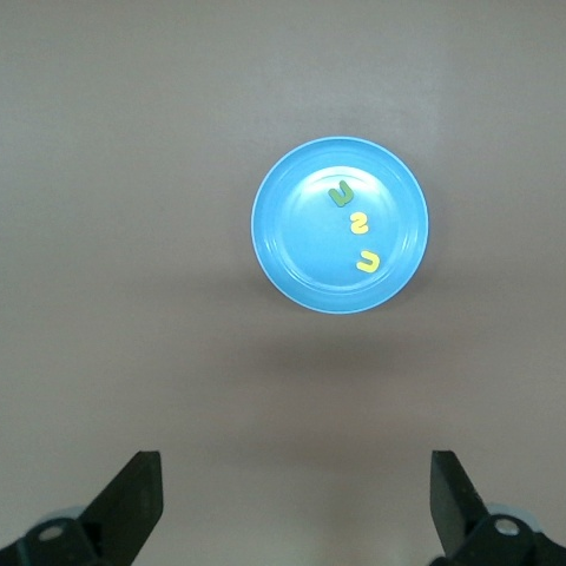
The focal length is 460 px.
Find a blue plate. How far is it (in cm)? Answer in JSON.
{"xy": [340, 211], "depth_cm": 52.3}
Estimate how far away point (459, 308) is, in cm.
54.9
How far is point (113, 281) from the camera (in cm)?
55.2
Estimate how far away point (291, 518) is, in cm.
61.7
